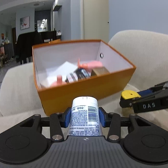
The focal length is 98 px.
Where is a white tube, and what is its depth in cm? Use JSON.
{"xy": [85, 115], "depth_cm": 11.3}
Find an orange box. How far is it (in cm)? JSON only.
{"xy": [85, 93], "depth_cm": 24.1}
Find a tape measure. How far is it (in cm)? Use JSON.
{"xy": [130, 94], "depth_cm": 21.5}
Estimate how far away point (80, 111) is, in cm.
11.7
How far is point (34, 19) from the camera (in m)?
3.118
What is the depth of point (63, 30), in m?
2.055
